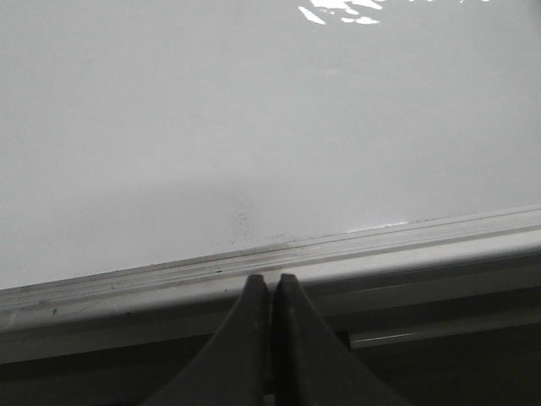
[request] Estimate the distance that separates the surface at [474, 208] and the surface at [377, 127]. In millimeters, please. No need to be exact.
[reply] about 54 millimeters
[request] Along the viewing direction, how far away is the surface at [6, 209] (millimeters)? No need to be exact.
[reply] about 201 millimeters
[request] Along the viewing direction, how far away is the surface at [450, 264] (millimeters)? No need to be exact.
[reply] about 173 millimeters
